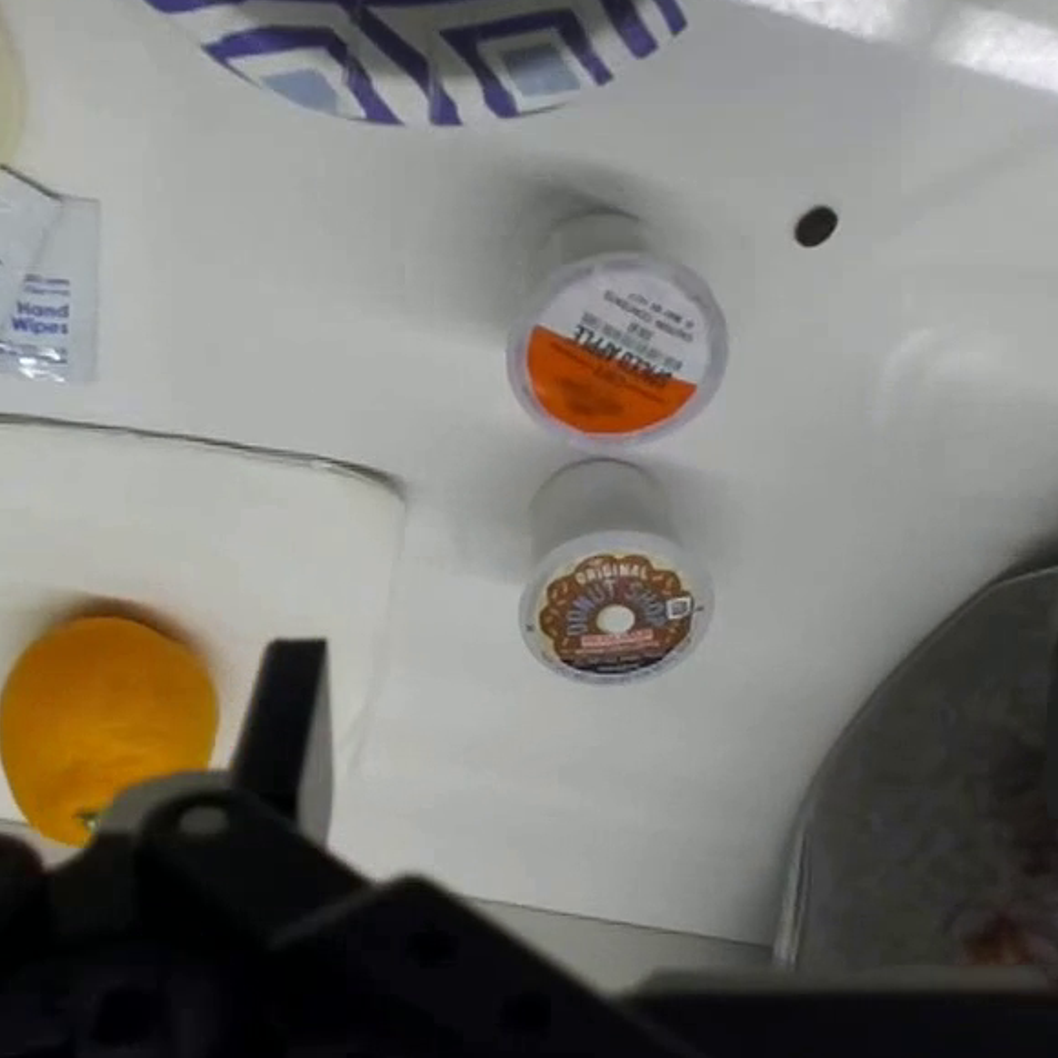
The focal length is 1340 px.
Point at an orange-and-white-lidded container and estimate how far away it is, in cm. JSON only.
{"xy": [617, 354], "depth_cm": 30.2}
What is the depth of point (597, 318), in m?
0.298
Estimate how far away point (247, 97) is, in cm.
31.5
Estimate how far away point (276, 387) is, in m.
0.359
